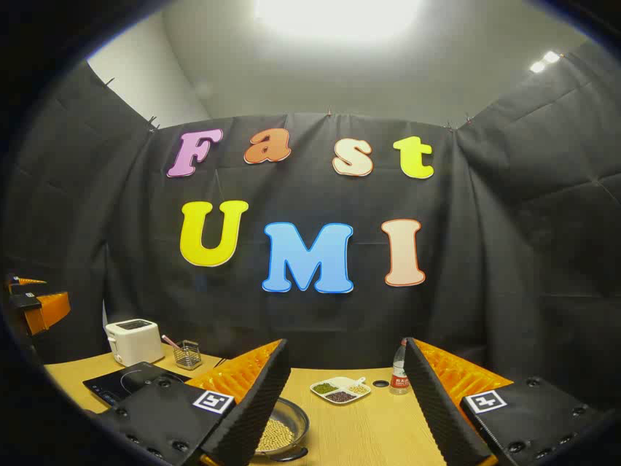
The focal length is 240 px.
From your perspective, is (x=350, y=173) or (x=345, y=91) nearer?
(x=350, y=173)

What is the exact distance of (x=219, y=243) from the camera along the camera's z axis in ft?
3.169

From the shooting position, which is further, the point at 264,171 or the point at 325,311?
the point at 264,171

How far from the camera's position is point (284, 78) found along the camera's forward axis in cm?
196.8

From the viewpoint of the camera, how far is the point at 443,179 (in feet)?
3.137

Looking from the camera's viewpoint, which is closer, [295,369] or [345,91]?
[295,369]

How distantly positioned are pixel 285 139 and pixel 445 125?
3.430 feet

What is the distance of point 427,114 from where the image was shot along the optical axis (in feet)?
6.846

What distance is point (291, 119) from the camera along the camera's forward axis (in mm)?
1145

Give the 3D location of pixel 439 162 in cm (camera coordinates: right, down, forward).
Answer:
(62.3, -40.9, 98.9)

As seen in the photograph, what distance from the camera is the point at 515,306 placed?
1.643ft

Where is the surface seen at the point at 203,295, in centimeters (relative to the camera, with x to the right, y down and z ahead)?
(-47.4, 29.5, 91.1)

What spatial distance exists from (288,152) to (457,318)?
44.67 inches

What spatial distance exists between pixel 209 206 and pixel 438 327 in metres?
1.154

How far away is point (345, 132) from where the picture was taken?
110.2 cm

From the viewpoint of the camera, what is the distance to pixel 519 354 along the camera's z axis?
1.330 ft

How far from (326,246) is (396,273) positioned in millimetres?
302
